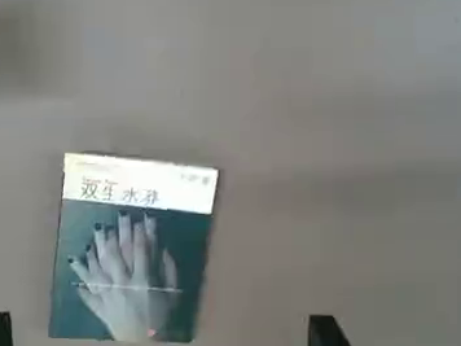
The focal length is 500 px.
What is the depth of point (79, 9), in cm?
54.0
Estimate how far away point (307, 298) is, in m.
0.585
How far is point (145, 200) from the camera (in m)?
0.550
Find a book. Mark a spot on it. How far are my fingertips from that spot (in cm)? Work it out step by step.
Where the fingertips would meet: pixel (163, 322), depth ≈ 15.6 cm
Book: pixel (134, 217), depth ≈ 55.3 cm
Forward = object depth - fingertip depth = 55.3 - 15.6 = 39.7 cm
Right of the fingertips ≈ -5.3 cm
Down from the fingertips ≈ 1.3 cm
Straight-line distance = √(forward² + right² + down²) = √(39.7² + (-5.3)² + 1.3²) = 40.1 cm
